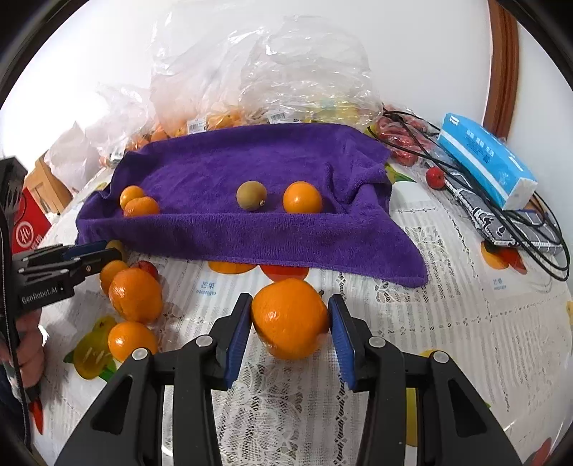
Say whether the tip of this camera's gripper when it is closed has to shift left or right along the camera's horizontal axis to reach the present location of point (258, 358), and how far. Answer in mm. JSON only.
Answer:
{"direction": "left", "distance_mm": 20}

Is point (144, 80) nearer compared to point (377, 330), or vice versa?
point (377, 330)

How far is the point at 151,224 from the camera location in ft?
0.514

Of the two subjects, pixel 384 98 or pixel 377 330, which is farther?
pixel 384 98

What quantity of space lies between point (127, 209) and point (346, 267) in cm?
21.1

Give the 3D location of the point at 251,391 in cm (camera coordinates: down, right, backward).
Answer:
(8.4, -2.2, -10.4)

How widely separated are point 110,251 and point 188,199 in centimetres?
10.6

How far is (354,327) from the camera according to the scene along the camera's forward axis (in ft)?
0.282

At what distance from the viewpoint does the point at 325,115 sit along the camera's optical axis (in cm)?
26.8

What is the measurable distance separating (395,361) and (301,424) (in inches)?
2.70

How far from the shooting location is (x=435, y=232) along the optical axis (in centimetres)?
17.5

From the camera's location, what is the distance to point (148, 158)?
28.7 cm

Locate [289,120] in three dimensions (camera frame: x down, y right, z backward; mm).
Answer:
(-185, -2, -295)

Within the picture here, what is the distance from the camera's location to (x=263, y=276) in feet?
0.523

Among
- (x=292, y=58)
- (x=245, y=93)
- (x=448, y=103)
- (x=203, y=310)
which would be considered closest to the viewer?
(x=203, y=310)

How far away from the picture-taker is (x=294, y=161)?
264 millimetres

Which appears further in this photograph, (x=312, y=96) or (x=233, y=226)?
(x=312, y=96)

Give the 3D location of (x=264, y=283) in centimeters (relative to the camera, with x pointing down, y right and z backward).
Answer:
(2.8, -1.8, -15.6)

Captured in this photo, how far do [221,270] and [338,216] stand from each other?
97 millimetres

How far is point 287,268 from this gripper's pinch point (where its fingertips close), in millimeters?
38

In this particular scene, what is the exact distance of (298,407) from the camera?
0.097 metres

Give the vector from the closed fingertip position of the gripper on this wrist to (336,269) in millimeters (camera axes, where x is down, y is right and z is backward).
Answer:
(-18, 32, -26)

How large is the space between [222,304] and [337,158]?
0.686ft

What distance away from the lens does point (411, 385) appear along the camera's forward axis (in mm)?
62

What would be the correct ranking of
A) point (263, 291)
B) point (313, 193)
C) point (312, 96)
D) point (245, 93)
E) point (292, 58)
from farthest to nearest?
point (245, 93)
point (312, 96)
point (292, 58)
point (313, 193)
point (263, 291)

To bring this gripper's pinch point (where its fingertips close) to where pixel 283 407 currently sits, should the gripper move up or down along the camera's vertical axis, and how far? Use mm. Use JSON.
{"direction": "down", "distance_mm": 53}

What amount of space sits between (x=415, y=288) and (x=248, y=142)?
0.935 ft
